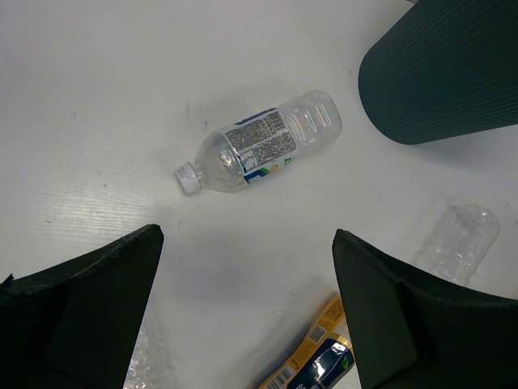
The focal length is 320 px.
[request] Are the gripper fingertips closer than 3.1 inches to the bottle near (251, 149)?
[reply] no
